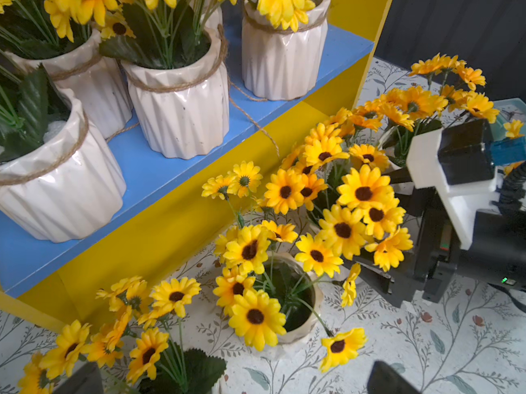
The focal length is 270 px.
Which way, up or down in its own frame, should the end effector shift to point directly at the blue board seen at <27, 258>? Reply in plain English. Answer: For pointing at the blue board seen at <27, 258>, the required vertical shift in the end effector's frame is down.
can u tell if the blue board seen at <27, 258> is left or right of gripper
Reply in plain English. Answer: To reach the blue board seen at <27, 258>, the hand has to go left.
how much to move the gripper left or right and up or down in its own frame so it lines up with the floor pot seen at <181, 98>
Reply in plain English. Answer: Aligning the claw with the floor pot seen at <181, 98> in the gripper's own frame takes 42 millimetres to the left and 71 millimetres up.
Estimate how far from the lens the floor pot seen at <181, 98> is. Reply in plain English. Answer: Measured from the camera, the floor pot seen at <181, 98> is 220 millimetres away.
